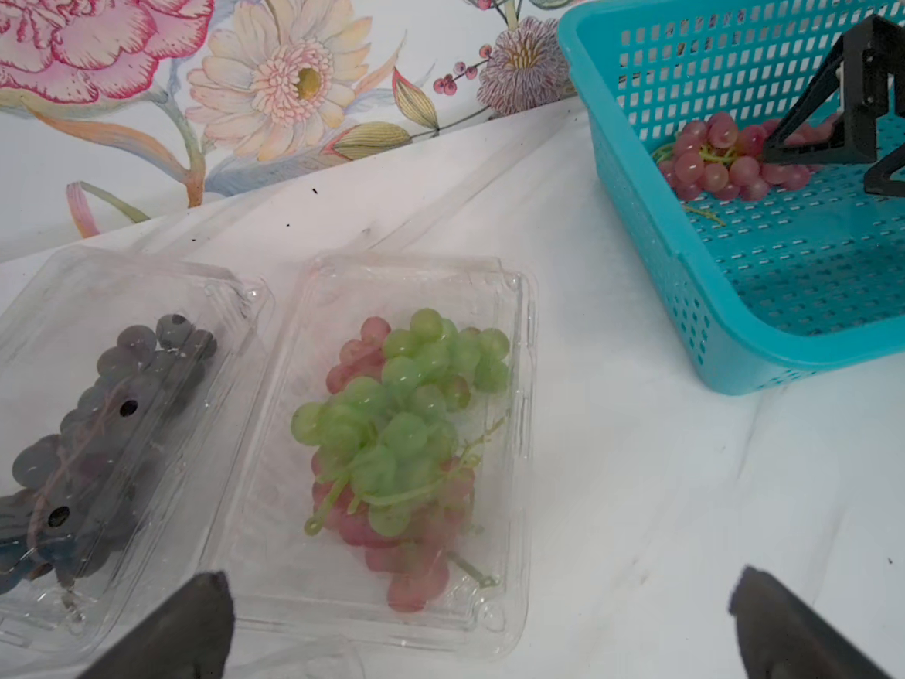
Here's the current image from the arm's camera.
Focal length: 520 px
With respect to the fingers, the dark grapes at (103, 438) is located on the left.
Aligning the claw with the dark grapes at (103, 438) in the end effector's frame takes 183 mm to the left and 76 mm down.
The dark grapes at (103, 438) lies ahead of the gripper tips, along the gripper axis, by 134 mm.
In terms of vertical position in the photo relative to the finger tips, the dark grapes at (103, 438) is further up.
